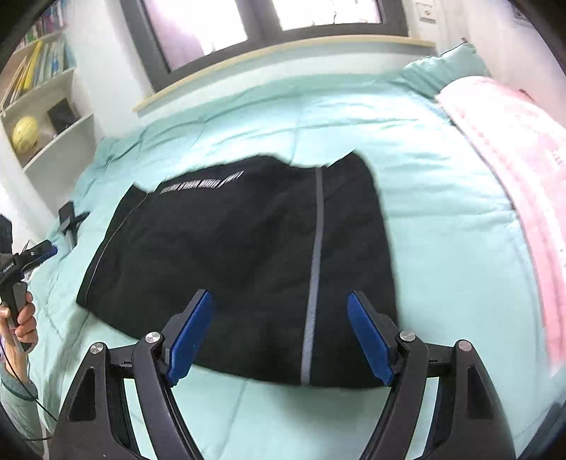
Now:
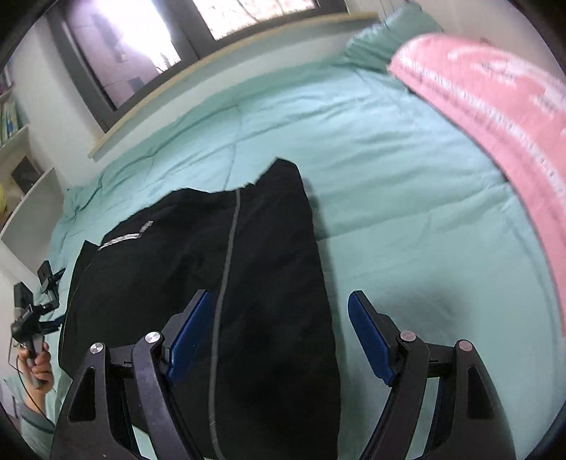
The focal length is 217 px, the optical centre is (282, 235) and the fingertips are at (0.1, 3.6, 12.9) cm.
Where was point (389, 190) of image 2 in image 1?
[428, 195]
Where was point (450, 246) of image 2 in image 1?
[467, 241]
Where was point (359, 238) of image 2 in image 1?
[405, 223]
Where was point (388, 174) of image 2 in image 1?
[428, 184]
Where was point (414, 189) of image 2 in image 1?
[446, 199]
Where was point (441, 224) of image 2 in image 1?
[463, 226]
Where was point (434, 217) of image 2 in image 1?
[458, 220]
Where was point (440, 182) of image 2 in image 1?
[466, 198]
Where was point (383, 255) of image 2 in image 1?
[422, 237]
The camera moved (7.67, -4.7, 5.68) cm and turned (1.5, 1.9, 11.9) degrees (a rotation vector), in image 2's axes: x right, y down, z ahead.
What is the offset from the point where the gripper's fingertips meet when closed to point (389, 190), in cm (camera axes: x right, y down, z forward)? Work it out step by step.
In image 1: (428, 195)
Lens distortion: too large to triangulate
Depth by eye ≈ 23.6 cm
Right of the camera ≈ 12.9 cm
Down from the camera ≈ -5.5 cm
Offset = (right, down, depth) - fingertips = (12.9, -5.5, 23.6) - (0.1, 3.6, 12.9) = (12.8, -9.1, 10.7) cm
If I closed now, would that point be between the fingertips? no
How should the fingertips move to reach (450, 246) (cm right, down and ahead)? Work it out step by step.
In image 1: (467, 241)
Lens distortion: too large to triangulate
Depth by eye ≈ 16.7 cm
Right of the camera ≈ 16.6 cm
Down from the camera ≈ 1.0 cm
Offset = (right, down, depth) - fingertips = (16.6, 1.0, 16.7) - (0.1, 3.6, 12.9) = (16.5, -2.6, 3.8) cm
If I closed now, would that point be between the fingertips? no
